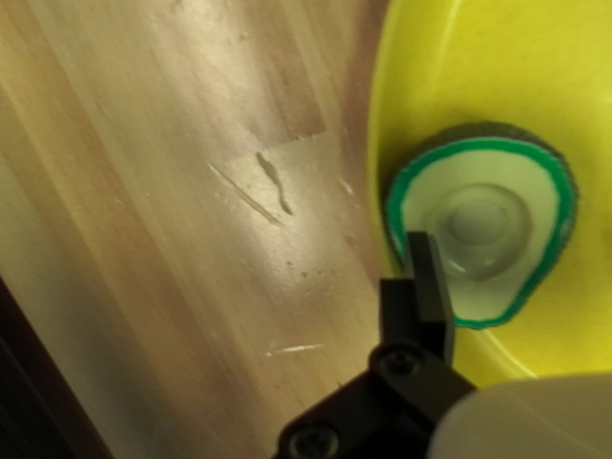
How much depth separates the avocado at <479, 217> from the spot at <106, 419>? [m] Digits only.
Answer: 0.091
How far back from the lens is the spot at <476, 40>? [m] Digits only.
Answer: 0.148
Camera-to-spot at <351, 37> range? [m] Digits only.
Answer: 0.157
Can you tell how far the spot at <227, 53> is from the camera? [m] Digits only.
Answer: 0.166
